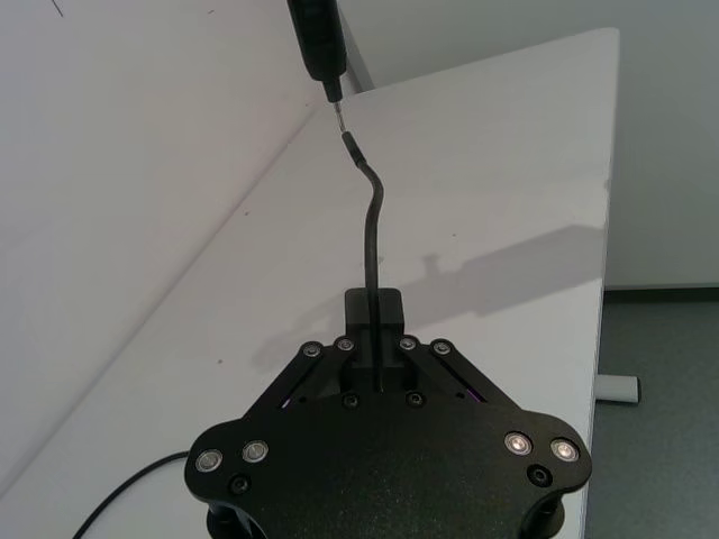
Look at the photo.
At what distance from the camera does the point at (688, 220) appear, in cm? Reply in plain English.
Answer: The distance between the lens and the point at (688, 220) is 94.2 centimetres.
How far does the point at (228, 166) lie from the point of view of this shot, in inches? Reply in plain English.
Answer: Relative to the camera, the point at (228, 166) sits at a depth of 29.0 inches.
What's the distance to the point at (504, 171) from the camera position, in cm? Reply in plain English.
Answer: The point at (504, 171) lies at roughly 49.9 centimetres from the camera.
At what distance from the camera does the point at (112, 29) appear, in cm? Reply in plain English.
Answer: Looking through the camera, the point at (112, 29) is about 55.8 centimetres away.
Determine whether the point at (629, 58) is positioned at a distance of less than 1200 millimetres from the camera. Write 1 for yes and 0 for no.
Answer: 1
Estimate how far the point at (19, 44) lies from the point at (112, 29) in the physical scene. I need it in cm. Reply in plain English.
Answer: A string stretched from the point at (112, 29) to the point at (19, 44) would measure 10.9 centimetres.
